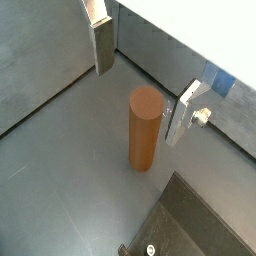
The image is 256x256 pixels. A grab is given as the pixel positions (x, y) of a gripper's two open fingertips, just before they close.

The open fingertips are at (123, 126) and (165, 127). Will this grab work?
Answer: Yes

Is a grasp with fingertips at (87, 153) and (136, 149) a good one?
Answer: No

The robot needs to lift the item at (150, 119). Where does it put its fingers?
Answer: [[120, 119], [168, 128]]

